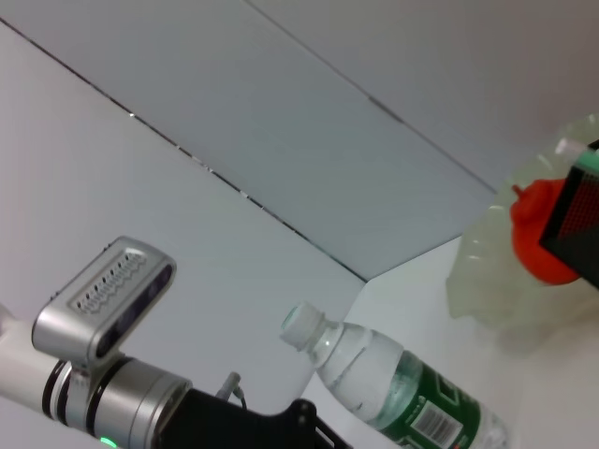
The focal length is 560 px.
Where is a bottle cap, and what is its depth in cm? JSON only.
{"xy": [302, 322], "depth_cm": 39.4}
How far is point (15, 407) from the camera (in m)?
0.794
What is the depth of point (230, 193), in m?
0.977
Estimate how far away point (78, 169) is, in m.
0.904
